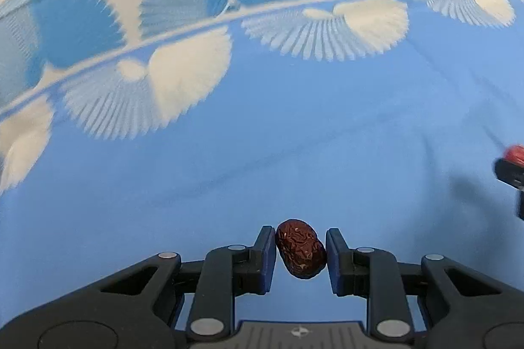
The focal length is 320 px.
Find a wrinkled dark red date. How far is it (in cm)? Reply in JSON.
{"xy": [301, 253], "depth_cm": 13.1}
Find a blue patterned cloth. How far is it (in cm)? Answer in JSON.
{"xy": [355, 138], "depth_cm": 34.1}
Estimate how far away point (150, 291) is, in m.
0.07
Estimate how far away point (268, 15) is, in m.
0.47
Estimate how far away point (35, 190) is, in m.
0.31
